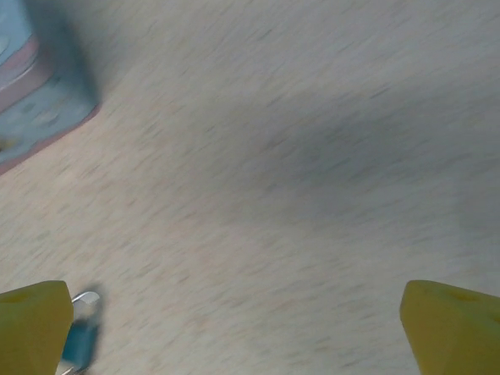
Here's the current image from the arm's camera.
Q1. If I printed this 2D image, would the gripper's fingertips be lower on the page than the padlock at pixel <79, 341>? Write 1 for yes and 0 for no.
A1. 0

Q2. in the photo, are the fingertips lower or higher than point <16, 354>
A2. higher

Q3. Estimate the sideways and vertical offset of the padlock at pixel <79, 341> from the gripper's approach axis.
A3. 10.7cm to the left, 13.3cm down

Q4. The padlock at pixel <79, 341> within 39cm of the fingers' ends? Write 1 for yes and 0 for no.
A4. 1

